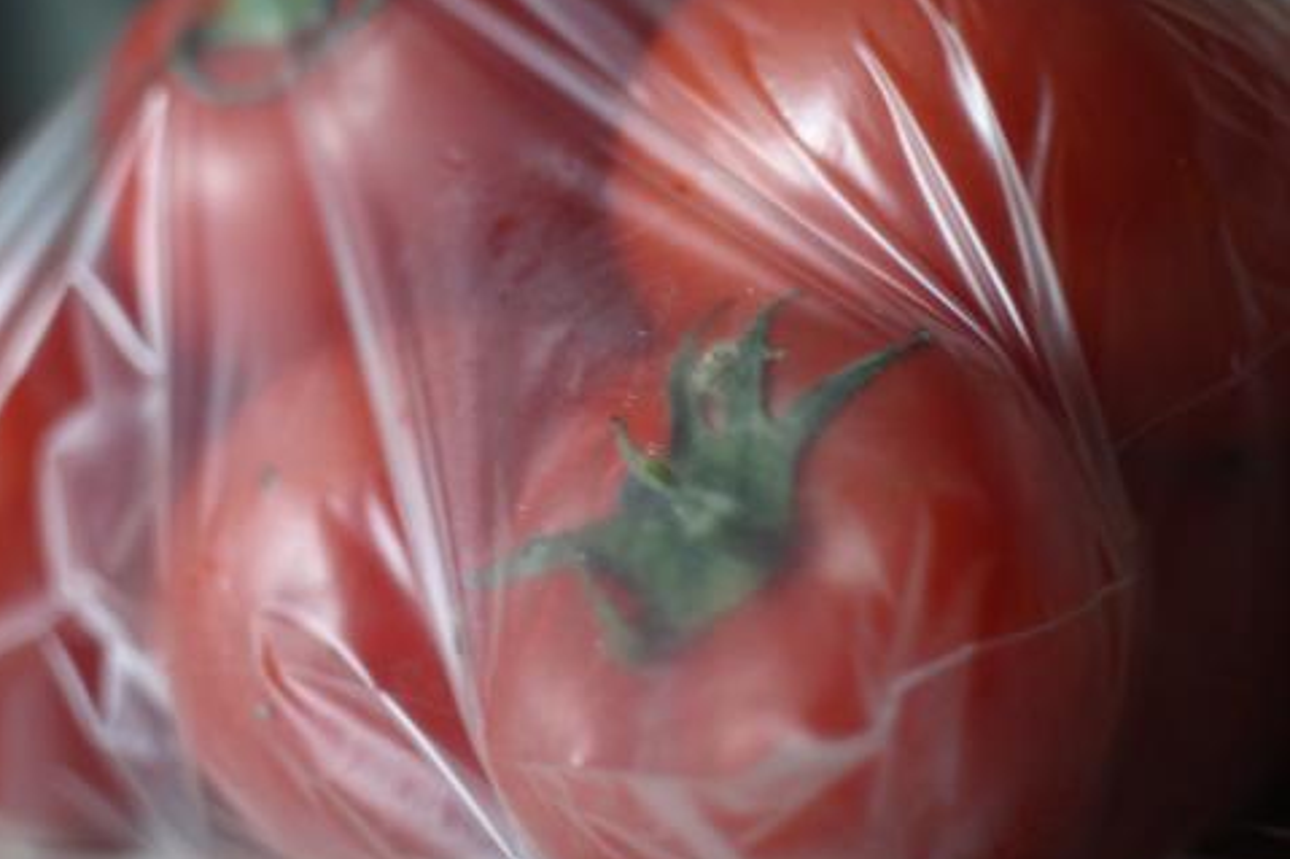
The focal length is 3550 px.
object length the tomato calyx located at (698, 494): 4.2 centimetres
front-most of the tomato calyx located at (698, 494), the tomato located at (359, 92): The tomato calyx
